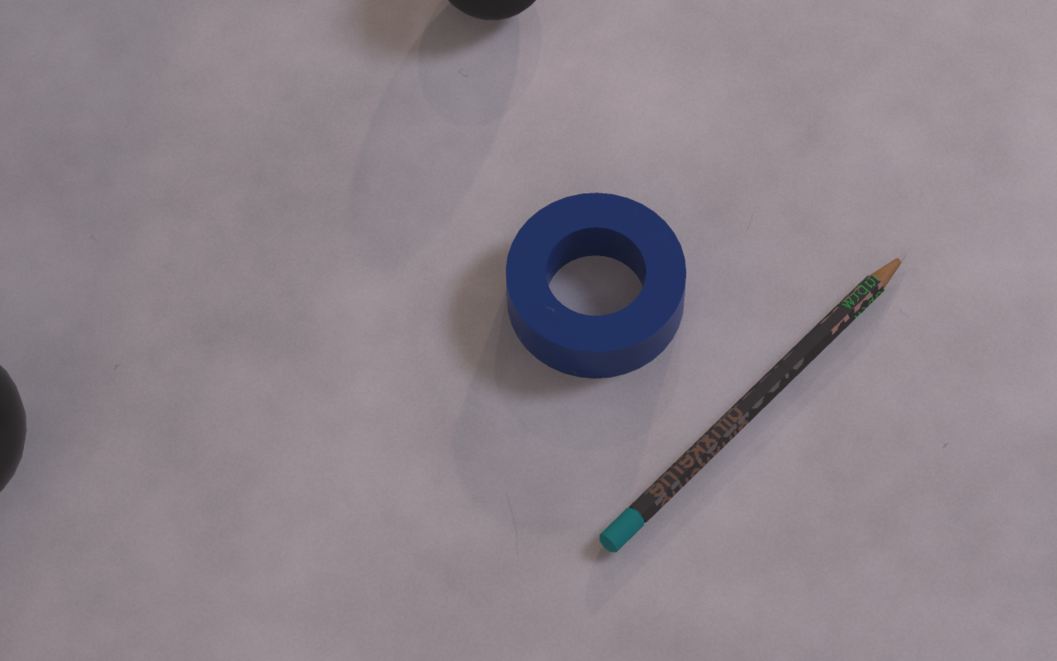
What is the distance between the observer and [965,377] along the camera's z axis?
3.008ft

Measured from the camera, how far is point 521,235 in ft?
3.021

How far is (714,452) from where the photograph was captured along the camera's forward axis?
901 mm

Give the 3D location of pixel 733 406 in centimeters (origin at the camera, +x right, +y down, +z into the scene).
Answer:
(6.5, 2.4, 90.8)

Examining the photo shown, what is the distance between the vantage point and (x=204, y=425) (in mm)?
913

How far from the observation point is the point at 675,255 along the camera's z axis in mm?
917

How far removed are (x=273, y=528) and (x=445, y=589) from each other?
0.058 metres

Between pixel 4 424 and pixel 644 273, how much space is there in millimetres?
208

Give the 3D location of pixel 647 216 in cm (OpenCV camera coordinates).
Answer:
(3.8, -3.7, 92.3)

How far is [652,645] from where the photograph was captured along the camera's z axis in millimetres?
877

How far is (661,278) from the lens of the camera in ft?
2.996

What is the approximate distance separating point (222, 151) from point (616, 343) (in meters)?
0.155

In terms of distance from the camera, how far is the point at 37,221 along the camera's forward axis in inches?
37.31

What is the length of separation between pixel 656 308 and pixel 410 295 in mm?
83

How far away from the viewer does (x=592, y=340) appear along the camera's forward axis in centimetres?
90.4

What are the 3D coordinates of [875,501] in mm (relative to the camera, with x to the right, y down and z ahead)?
(109, 53, 898)

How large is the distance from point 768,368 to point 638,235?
2.34 inches

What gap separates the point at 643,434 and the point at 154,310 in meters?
0.164
